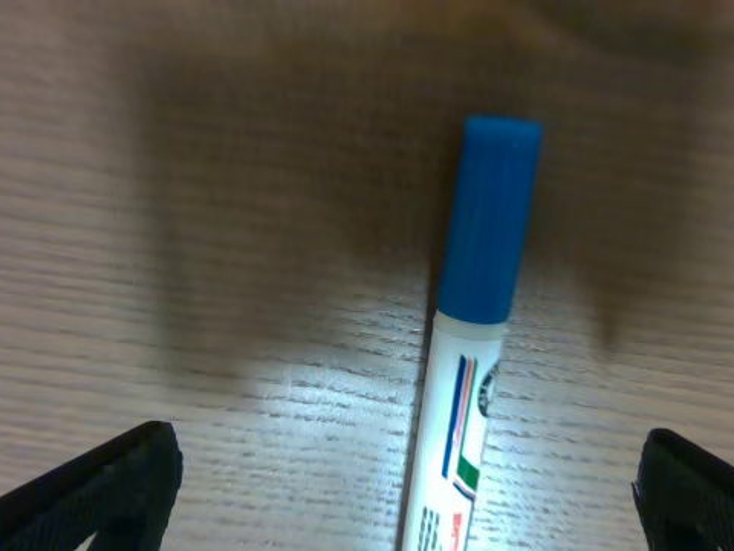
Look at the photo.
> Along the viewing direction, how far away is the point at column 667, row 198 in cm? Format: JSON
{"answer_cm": 9.8}
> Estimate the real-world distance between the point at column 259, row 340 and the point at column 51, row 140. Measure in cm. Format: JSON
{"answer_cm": 5.9}
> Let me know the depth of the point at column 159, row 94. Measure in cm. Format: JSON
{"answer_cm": 10.1}
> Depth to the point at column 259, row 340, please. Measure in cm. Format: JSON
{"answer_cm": 11.4}
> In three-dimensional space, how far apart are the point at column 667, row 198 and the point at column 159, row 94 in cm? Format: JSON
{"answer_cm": 10.5}
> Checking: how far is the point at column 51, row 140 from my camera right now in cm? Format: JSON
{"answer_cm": 10.5}
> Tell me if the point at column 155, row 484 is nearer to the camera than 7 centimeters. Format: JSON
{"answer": false}
